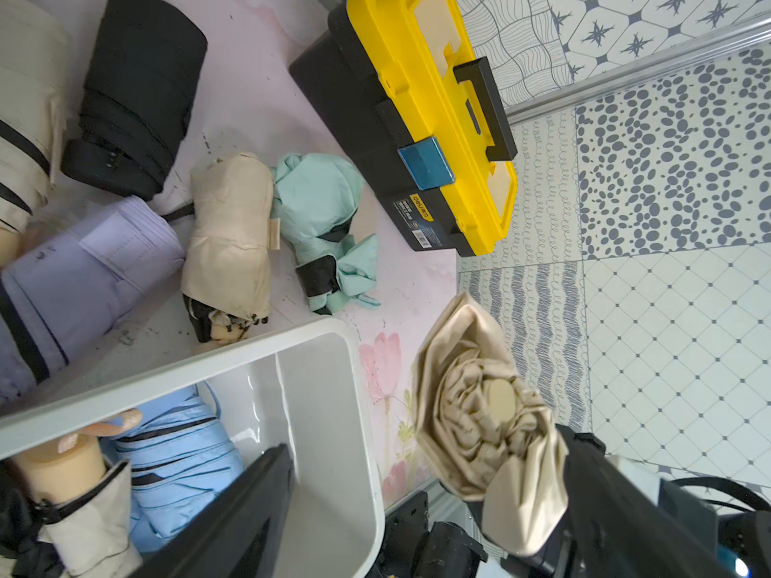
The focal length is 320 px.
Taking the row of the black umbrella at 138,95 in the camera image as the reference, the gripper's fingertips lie below it.
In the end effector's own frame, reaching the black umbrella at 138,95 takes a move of 23cm to the left, 10cm up and 22cm forward.
